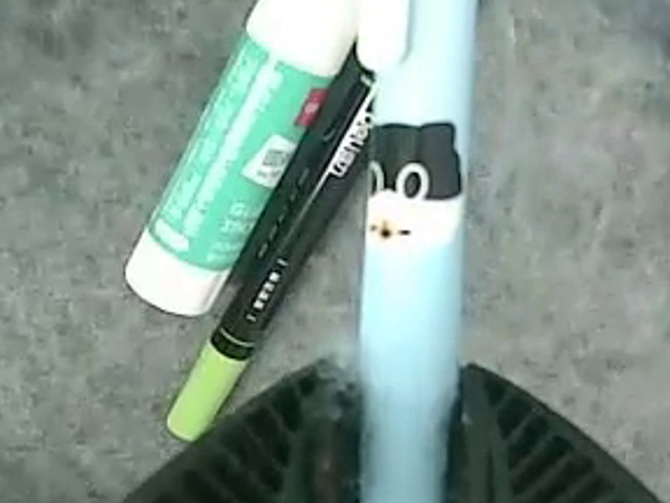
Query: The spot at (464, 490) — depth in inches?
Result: 4.8 inches.
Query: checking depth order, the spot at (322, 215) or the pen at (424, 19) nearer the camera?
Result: The pen at (424, 19).
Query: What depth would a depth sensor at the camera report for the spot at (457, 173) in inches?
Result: 4.9 inches.
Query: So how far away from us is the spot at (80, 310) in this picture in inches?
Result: 9.9 inches.
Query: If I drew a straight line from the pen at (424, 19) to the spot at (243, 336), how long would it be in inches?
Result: 5.1 inches.
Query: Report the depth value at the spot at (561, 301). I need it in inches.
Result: 9.2 inches.
